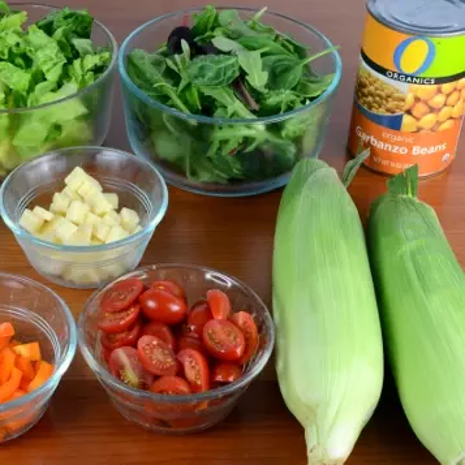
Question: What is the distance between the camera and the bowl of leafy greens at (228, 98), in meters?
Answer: 0.834m.

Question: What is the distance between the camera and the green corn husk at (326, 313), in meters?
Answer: 0.713m.

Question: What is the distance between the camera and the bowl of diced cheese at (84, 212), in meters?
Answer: 0.820m.

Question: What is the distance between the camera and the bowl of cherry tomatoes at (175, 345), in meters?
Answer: 0.733m.

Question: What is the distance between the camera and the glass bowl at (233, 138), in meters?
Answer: 0.832m.

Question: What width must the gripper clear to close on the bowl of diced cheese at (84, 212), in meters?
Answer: 0.102m.

